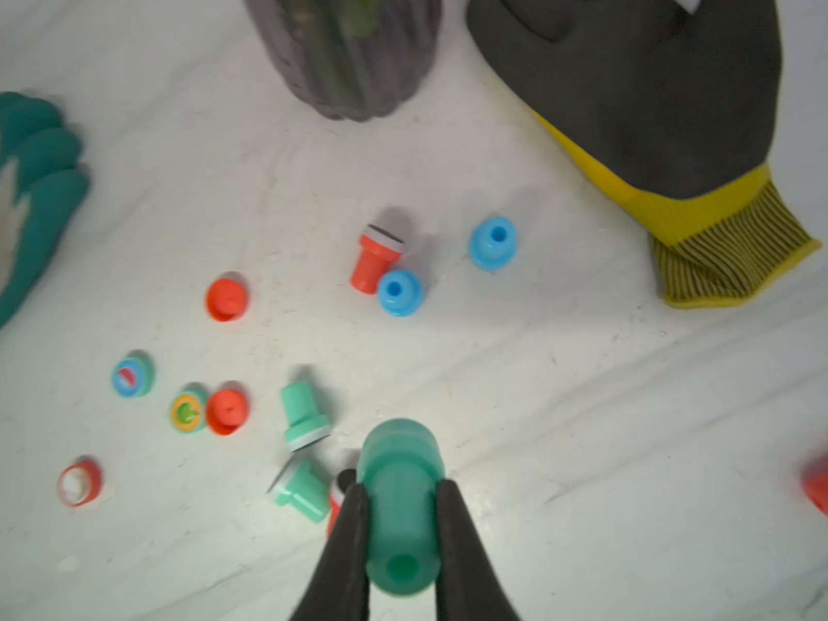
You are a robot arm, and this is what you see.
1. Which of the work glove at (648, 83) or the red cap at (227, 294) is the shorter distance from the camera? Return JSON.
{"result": "work glove"}
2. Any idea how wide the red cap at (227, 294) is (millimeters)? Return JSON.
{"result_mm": 29}
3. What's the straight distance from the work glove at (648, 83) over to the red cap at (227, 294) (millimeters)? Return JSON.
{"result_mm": 271}
